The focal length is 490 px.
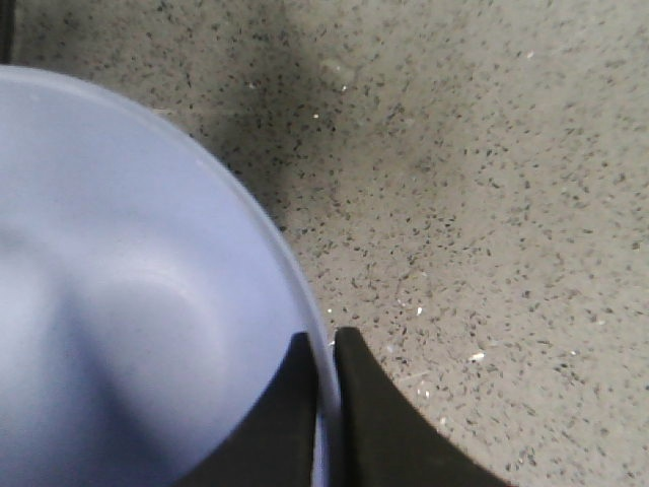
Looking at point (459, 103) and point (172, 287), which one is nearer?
point (172, 287)

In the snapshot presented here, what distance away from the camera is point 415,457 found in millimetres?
67

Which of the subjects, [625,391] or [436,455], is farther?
[625,391]

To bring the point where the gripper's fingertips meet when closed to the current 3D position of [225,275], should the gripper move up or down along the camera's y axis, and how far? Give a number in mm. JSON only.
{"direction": "up", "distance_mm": 20}

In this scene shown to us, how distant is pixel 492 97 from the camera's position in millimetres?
215

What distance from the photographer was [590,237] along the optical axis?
20.7 cm

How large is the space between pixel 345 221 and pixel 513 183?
0.073 meters

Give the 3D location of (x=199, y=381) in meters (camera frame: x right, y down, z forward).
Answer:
(-0.038, 0.043, 0.145)

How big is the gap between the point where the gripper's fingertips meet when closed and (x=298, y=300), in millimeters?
20

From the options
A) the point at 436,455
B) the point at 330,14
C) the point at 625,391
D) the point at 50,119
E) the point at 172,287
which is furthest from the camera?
the point at 330,14

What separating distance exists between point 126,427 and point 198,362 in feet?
0.093

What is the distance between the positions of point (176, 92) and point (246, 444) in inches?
7.44

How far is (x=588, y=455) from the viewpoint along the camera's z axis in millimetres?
201

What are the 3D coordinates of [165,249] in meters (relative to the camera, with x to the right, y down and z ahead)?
(-0.046, 0.005, 0.142)

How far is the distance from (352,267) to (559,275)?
0.281 feet

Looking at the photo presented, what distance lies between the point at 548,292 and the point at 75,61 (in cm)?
23.4

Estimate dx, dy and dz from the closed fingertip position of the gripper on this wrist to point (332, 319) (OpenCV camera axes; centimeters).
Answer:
(0.1, 0.5, 9.5)

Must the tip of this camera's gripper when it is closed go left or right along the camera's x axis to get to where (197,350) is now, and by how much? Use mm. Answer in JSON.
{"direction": "left", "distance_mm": 39}

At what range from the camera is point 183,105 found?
0.224 m

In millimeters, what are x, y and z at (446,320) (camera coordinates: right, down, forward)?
(50, 37, 209)

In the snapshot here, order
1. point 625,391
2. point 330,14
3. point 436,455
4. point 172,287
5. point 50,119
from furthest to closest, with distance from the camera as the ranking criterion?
point 330,14 > point 625,391 > point 172,287 > point 50,119 > point 436,455

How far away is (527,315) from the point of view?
0.679ft

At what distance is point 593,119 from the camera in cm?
21.1

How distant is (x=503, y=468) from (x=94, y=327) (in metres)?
0.165

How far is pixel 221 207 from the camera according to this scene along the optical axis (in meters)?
0.130

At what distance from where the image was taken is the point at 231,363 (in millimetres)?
143
